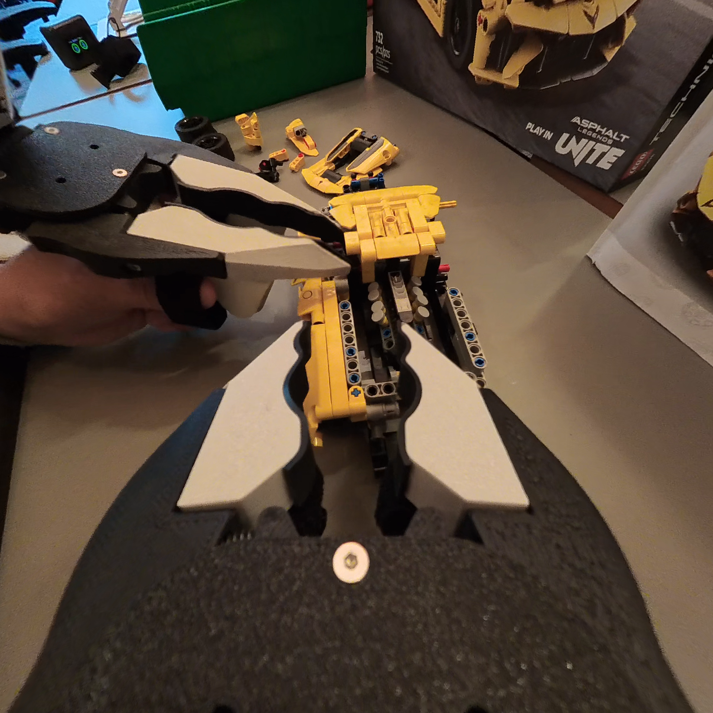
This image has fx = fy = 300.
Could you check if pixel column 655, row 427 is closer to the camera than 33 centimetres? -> Yes.
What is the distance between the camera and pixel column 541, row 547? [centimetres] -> 5.5
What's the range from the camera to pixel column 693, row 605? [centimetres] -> 13.2
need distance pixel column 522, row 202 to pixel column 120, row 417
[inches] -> 14.6
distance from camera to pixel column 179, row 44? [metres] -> 0.343
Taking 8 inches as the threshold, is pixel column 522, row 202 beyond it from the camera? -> Yes.
